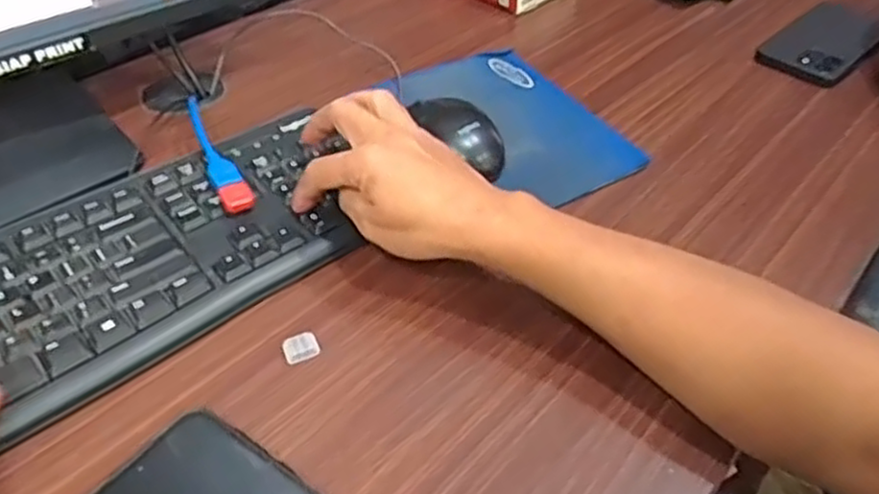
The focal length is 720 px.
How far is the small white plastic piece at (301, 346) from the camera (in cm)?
41.7
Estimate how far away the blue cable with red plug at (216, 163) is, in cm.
51.9
